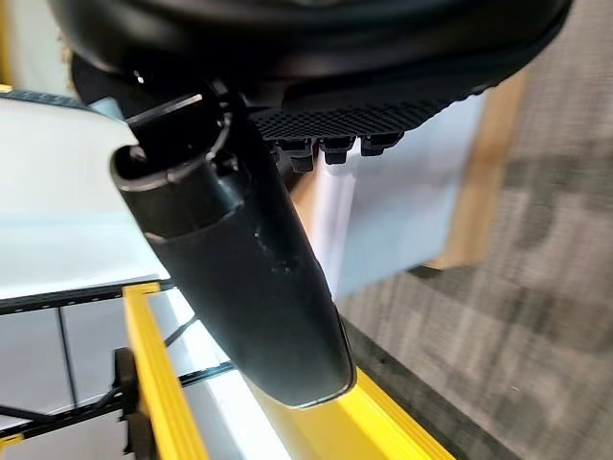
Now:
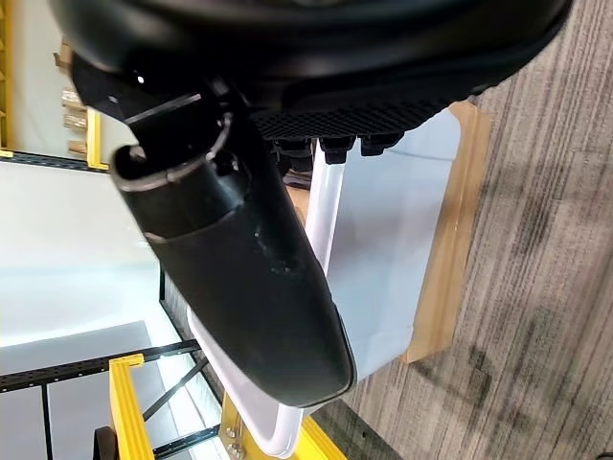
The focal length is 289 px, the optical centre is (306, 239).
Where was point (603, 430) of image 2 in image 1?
out of view
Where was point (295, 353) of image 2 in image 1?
moved
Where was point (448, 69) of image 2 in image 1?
on the gripper
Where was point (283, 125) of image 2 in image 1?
on the gripper
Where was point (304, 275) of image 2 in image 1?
on the gripper
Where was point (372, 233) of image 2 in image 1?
hidden
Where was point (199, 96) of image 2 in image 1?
on the gripper
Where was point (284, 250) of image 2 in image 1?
on the gripper
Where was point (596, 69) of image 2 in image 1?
out of view
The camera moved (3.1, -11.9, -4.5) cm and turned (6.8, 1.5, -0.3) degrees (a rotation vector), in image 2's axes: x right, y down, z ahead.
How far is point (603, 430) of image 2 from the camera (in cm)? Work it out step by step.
Match in image 1: out of view, so can't triangulate
Estimated depth: about 47.1 cm
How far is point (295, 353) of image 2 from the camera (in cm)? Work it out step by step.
Match in image 1: it moved, so can't triangulate
Estimated depth: about 8.0 cm
